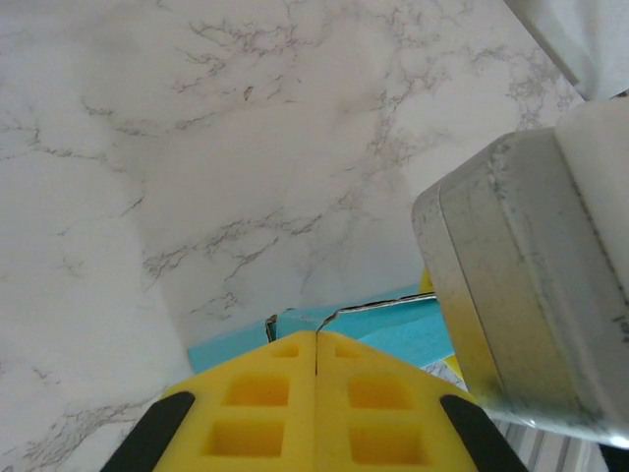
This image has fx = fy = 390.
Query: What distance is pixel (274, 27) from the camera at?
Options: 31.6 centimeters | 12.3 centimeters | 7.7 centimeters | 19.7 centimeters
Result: 31.6 centimeters
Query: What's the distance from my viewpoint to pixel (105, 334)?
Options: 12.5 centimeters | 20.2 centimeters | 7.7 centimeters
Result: 20.2 centimeters
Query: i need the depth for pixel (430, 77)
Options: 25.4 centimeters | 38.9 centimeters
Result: 38.9 centimeters
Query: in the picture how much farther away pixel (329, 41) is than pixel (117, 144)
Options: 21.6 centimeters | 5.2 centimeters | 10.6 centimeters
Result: 10.6 centimeters
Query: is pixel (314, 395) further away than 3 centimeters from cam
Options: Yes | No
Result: Yes
